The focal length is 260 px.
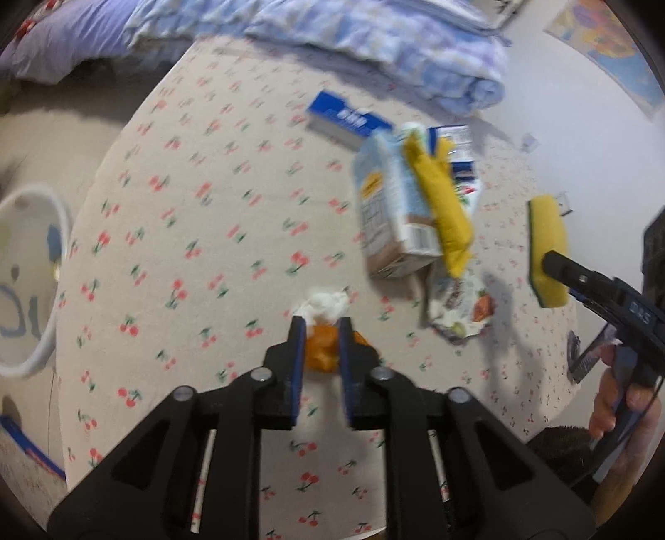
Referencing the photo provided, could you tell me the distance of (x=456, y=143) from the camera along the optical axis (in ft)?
0.825

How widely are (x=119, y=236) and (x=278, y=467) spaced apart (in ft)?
0.629

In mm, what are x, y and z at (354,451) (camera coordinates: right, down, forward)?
(22, 133, 142)

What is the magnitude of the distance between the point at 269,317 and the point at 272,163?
0.423ft

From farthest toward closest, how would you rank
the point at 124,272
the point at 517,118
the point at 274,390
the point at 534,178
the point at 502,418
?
the point at 517,118
the point at 534,178
the point at 502,418
the point at 124,272
the point at 274,390

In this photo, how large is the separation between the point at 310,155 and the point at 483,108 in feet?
1.090

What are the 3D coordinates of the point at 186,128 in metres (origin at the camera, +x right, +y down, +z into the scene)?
(-0.126, -0.123, 0.189)

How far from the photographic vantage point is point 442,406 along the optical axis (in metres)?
0.063

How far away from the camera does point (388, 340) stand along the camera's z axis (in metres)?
0.182

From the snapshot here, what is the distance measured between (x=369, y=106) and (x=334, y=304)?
0.273m

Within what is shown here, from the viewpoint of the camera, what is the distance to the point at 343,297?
0.172 m

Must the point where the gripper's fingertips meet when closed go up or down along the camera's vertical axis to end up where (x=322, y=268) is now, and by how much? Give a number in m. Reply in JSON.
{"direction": "up", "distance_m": 0.030}

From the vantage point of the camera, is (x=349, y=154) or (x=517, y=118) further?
(x=517, y=118)

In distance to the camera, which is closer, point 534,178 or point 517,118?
point 534,178

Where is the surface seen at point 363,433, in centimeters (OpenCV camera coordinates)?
(2.9, 12.1, 14.9)

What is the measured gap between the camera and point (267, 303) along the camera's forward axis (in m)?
0.163

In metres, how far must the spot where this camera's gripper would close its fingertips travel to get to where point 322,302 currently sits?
0.033

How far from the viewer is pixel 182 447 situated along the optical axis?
1.70 inches

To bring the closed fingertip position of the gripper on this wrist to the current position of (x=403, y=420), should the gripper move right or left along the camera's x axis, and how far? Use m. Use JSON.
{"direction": "right", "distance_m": 0.022}

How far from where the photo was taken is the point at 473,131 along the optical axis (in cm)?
39.0

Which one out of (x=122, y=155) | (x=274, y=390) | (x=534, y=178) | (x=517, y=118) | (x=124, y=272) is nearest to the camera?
(x=274, y=390)

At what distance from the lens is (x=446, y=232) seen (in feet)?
0.555

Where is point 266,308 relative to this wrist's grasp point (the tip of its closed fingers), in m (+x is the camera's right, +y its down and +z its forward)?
(-0.036, -0.005, 0.031)

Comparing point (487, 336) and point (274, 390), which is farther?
point (487, 336)

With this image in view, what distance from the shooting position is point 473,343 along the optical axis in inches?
8.23

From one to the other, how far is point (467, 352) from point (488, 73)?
381mm

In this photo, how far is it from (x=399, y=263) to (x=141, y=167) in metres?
0.218
